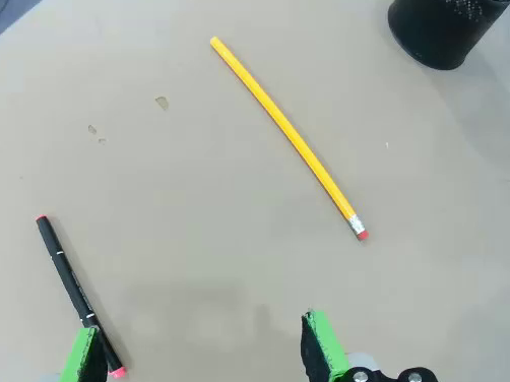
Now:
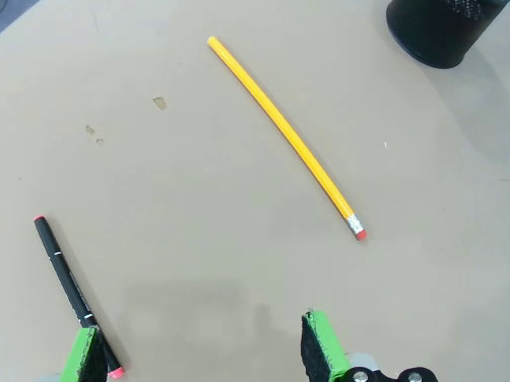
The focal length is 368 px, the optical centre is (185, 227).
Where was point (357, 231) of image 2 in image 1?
[358, 231]
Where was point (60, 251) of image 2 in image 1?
[62, 250]
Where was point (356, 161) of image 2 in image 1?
[357, 161]
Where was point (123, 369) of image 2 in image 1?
[125, 368]
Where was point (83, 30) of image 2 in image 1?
[86, 30]
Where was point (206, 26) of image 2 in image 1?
[208, 27]
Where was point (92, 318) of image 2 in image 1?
[94, 317]
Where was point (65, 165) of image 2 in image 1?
[67, 164]
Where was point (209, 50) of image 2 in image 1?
[211, 50]
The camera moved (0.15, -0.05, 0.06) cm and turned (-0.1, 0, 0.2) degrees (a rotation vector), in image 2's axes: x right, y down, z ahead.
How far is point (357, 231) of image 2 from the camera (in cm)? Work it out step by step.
Match in image 1: (358, 231)
Lens distortion: too large to triangulate
Estimated depth: about 22.9 cm
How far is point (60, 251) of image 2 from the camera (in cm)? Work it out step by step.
Match in image 1: (62, 250)
Lens distortion: too large to triangulate
Estimated depth: about 26.4 cm
